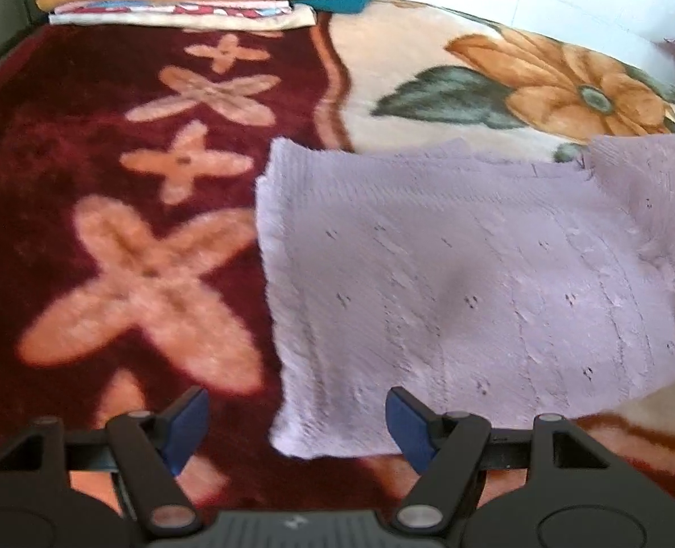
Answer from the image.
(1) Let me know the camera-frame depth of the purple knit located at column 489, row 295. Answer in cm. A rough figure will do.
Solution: 24 centimetres.
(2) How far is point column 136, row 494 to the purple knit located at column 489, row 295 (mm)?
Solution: 217 millimetres.
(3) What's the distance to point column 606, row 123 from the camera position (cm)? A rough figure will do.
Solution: 53 centimetres.
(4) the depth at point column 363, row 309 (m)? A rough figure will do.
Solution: 0.22 metres.
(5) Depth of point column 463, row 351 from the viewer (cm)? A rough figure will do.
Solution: 22 centimetres.
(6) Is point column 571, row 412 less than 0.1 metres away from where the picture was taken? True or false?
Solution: False.
